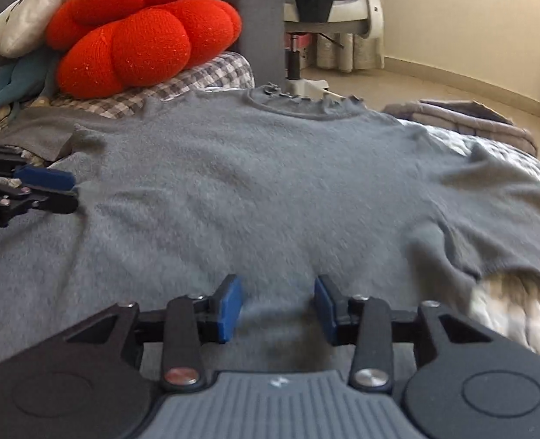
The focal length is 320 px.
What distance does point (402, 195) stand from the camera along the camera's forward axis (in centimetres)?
21.0

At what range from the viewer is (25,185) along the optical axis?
0.685 feet

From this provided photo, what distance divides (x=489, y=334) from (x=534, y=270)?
137 millimetres

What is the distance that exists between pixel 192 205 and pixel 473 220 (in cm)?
19.6

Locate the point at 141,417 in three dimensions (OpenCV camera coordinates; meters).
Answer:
(-0.022, 0.034, 0.044)

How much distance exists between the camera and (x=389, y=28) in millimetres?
1661

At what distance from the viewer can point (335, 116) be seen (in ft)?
1.021

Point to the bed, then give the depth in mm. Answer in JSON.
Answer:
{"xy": [535, 308], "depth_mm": 138}

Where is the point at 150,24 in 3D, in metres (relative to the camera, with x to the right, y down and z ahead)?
(-0.185, -0.294, 0.403)

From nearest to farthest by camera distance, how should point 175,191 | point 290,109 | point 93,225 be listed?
point 93,225 < point 175,191 < point 290,109

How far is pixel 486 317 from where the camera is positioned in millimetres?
139

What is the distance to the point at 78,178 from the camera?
264mm

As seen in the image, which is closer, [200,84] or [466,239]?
[466,239]

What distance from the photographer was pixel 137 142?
0.999 feet

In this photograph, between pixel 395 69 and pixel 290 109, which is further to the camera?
pixel 395 69

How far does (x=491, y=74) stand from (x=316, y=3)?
4.663 ft

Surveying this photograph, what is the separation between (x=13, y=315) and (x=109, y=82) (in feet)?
1.339

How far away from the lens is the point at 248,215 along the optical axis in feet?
0.690
